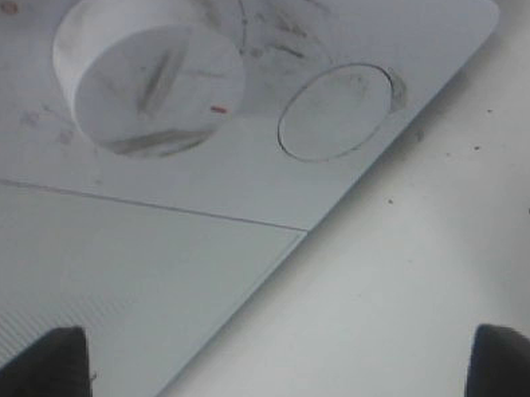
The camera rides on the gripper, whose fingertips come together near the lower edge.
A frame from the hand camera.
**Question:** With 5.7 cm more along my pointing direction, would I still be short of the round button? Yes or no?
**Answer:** yes

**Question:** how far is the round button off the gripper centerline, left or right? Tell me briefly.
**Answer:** It's 1.8 cm to the right.

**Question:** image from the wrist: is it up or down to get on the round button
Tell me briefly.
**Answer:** Move up in the image.

